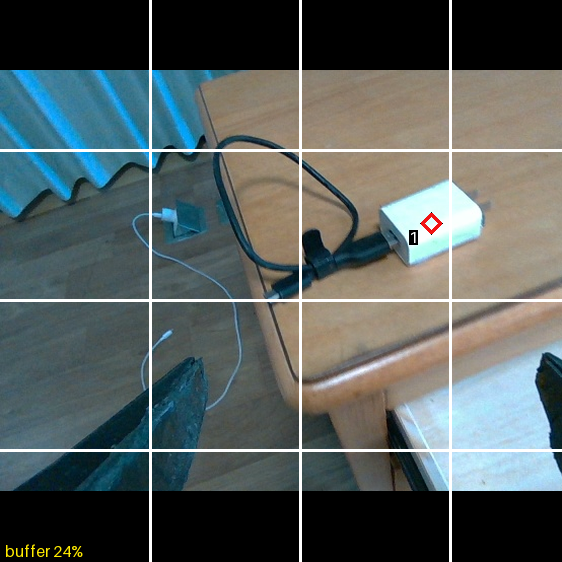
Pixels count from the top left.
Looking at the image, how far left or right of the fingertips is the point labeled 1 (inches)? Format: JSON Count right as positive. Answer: {"right_in": 2.0}
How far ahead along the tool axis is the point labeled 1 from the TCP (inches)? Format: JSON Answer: {"estimate_in": 5.5}
